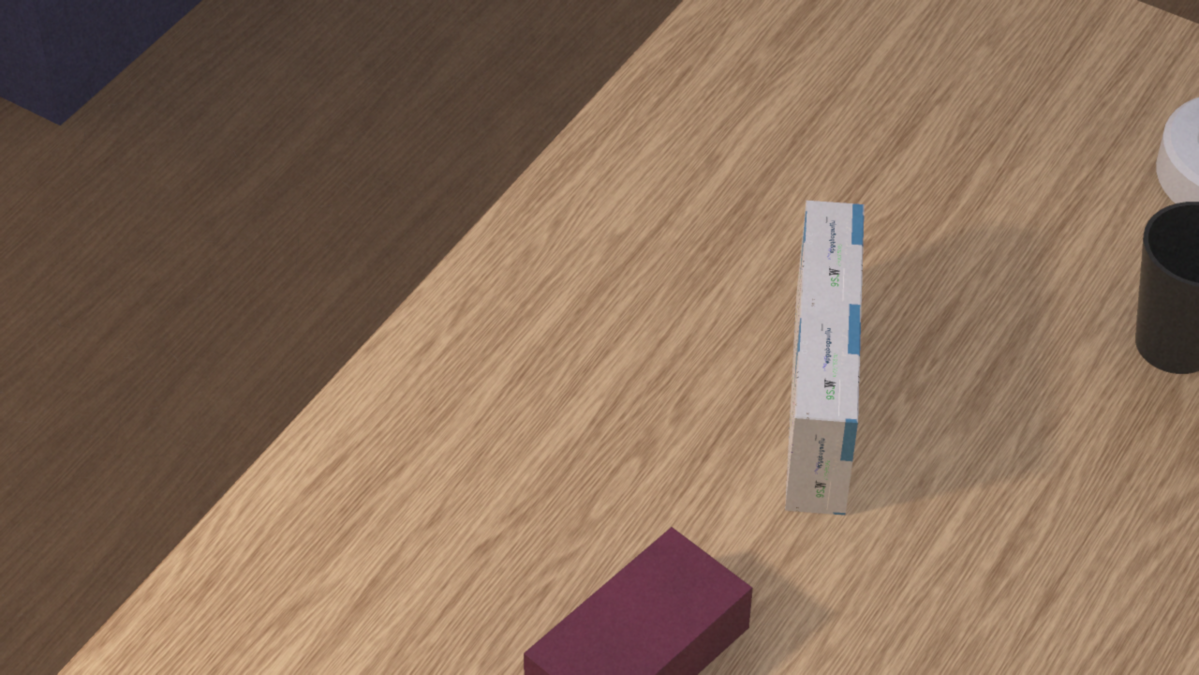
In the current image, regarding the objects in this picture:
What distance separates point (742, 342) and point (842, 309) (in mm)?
115

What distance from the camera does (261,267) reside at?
256.8 centimetres

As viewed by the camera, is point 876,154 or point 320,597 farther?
point 876,154

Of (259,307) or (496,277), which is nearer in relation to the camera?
(496,277)

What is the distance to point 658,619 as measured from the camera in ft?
4.410

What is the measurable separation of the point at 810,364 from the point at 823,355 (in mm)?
10

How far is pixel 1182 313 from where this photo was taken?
1.469 meters

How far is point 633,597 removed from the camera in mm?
1354

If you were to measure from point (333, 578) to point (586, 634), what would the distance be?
16.7 centimetres

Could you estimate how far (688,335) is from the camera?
1.538 m

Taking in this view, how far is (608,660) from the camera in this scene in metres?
1.326

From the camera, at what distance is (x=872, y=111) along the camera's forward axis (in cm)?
167.7

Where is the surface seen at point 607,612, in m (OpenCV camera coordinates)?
(0.004, 0.153, 1.347)

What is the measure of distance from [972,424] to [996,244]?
6.17 inches

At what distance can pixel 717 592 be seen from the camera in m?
1.356

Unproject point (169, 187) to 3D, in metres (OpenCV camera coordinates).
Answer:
(-0.471, -0.165, 2.647)

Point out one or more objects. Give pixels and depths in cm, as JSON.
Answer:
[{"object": "box", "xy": [825, 359], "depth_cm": 140.9}]

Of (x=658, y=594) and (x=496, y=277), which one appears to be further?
(x=496, y=277)
